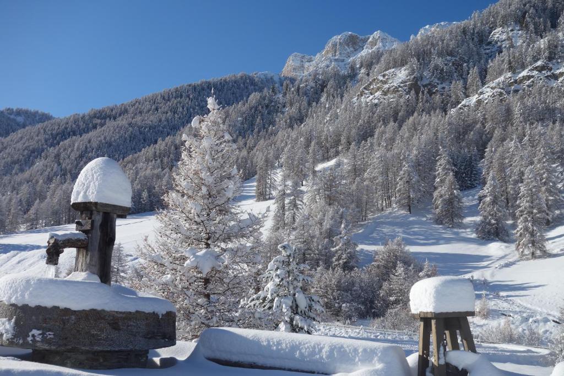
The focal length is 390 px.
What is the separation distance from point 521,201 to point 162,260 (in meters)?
43.8

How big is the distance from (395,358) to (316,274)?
30568 mm

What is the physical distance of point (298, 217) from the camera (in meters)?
48.8

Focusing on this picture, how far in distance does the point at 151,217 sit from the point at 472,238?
5154 centimetres

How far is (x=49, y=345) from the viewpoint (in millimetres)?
3709

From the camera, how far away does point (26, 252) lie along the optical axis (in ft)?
146

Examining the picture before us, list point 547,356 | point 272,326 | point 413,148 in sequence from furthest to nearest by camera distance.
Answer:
point 413,148 → point 272,326 → point 547,356

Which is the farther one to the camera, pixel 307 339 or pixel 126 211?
pixel 126 211

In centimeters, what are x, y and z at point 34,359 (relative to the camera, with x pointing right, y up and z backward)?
(-247, -172, -393)

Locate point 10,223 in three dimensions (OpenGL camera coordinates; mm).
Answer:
(-50907, -6615, -73938)

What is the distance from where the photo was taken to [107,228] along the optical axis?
15.5 ft

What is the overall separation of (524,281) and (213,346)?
34.9 m

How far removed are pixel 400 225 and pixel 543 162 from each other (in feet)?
62.0

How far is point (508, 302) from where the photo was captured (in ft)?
90.4

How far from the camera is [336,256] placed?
3756cm

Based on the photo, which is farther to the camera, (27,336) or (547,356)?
(547,356)

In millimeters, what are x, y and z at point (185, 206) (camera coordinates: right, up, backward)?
(-2344, -443, -9609)

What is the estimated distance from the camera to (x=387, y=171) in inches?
2489

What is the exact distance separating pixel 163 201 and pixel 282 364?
23.9 ft

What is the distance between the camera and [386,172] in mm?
62969

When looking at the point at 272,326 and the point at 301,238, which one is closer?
the point at 272,326

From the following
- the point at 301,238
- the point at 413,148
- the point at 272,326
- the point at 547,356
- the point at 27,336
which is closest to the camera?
the point at 27,336

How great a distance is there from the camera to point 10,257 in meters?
42.9
